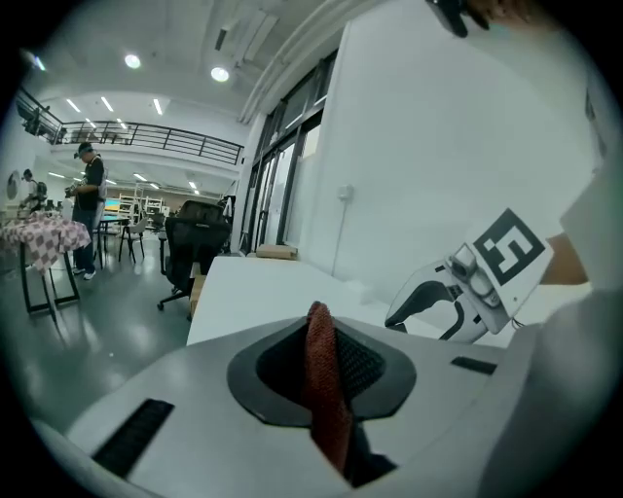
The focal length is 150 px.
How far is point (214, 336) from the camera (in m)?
0.218
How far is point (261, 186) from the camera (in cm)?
298.7
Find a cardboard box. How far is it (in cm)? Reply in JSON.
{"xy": [265, 251], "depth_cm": 102.4}
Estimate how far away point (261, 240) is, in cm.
250.9
